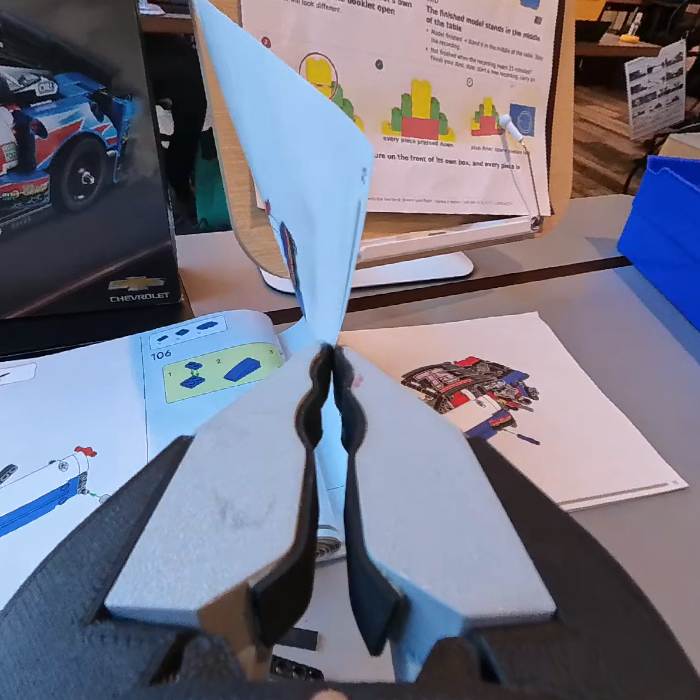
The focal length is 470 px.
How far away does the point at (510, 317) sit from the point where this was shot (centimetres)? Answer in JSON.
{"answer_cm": 45.1}
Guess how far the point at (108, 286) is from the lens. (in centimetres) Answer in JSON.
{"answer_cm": 38.1}
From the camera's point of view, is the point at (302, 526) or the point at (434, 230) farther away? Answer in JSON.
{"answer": "point at (434, 230)"}
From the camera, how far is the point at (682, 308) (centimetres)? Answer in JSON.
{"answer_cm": 49.4}
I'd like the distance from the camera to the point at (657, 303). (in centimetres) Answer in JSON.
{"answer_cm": 50.8}
